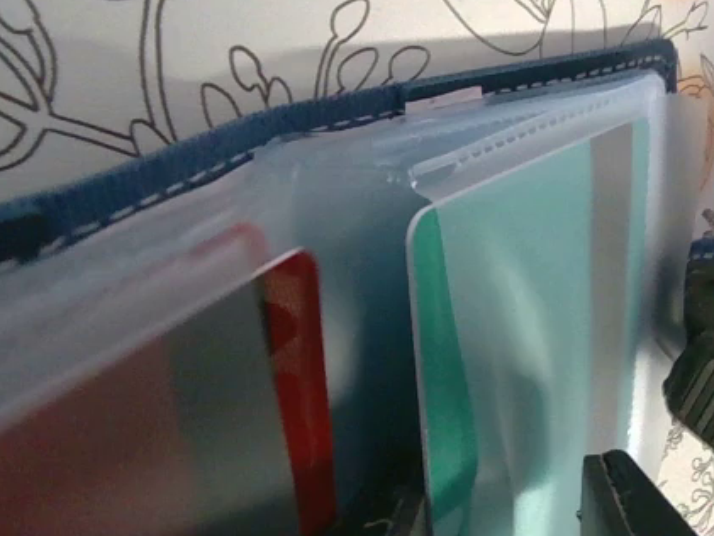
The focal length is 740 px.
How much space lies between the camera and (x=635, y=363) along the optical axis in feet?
0.41

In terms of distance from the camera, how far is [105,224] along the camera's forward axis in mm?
70

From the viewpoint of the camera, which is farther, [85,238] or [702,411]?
[702,411]

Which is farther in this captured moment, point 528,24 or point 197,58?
point 528,24

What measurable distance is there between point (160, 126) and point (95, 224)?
0.034 ft

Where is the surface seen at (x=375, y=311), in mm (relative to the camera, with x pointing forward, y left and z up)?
(87, -3, -5)

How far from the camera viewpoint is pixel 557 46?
9.9cm

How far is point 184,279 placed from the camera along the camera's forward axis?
0.07 m

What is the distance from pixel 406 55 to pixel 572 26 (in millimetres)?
31

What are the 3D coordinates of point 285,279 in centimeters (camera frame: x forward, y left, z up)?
(7.9, 0.7, -0.1)

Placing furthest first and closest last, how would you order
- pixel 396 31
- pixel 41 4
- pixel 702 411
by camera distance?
pixel 702 411 → pixel 396 31 → pixel 41 4

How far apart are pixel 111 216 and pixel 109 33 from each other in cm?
1.6

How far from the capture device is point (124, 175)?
0.230 ft

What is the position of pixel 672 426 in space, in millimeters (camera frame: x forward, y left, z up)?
(154, -69, -35)

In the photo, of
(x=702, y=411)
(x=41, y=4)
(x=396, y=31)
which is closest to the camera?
(x=41, y=4)

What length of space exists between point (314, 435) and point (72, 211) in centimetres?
3.5

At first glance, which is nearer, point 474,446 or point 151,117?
point 151,117

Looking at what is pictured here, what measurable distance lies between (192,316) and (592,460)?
4.8 cm

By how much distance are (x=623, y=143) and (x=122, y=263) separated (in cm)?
7.2

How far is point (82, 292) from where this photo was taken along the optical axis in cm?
6.9

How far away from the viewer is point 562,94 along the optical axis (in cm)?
9.8

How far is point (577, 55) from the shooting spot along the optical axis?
4.00 inches

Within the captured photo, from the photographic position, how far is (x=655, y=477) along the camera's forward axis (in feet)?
0.51
